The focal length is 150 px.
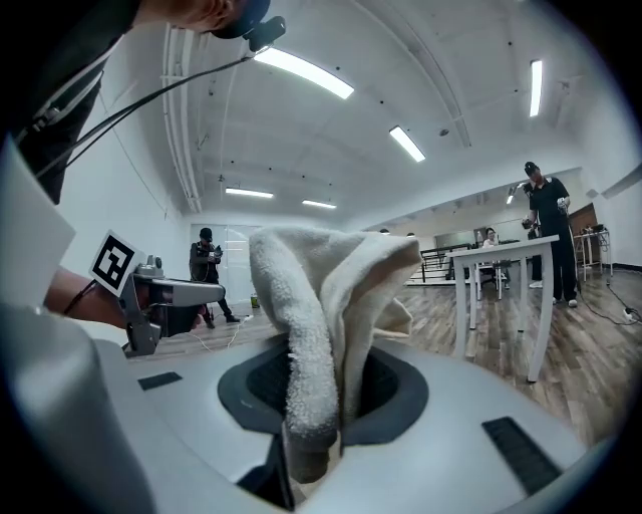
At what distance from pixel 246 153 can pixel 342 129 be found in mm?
2341

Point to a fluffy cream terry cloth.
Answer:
(321, 291)

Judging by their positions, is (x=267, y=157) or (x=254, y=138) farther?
(x=267, y=157)

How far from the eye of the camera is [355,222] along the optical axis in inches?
229.29

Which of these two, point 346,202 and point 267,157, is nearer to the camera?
point 267,157

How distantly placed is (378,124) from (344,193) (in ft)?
9.993

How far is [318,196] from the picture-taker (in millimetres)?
5371

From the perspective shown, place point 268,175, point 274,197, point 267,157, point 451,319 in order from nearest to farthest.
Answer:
1. point 451,319
2. point 267,157
3. point 268,175
4. point 274,197

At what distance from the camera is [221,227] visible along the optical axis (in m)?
4.022

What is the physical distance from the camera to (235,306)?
3.583 meters

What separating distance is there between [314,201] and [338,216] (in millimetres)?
2415

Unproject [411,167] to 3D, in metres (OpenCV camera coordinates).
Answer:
(2.657, -2.773, 3.795)

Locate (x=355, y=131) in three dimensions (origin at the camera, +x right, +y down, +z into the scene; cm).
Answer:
(71.6, -286.7, 277.2)

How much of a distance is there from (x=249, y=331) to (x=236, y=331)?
0.654ft

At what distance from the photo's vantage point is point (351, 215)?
596.3 centimetres

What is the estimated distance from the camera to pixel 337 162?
385.1 cm

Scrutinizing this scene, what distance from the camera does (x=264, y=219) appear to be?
481.4 centimetres

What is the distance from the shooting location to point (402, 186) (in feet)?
13.478
